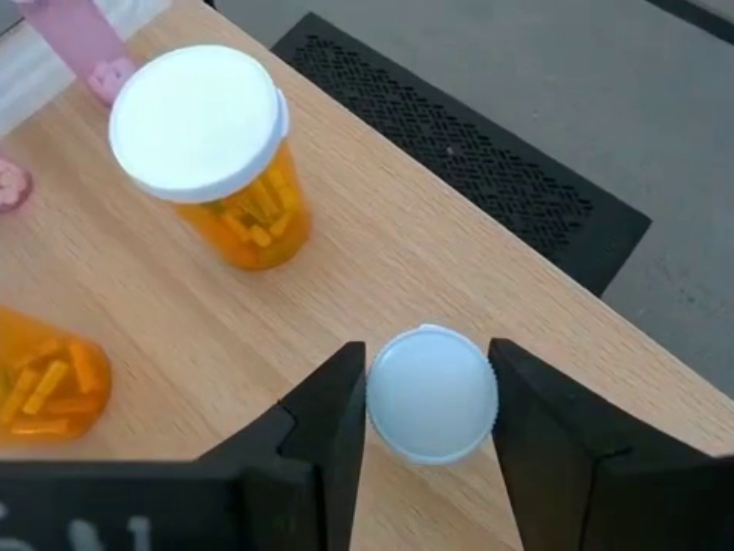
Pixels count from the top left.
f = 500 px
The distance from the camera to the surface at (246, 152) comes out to 4.8 inches.
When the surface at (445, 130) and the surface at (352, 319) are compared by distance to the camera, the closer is the surface at (352, 319).
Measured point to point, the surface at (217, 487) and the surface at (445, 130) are 39.2 inches apart.
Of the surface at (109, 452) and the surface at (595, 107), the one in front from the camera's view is the surface at (109, 452).
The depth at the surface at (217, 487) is 1.3 inches.
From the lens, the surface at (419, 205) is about 7.4 inches away.
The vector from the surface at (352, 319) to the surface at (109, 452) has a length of 3.7 inches.
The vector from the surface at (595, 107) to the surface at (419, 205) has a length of 39.7 inches.
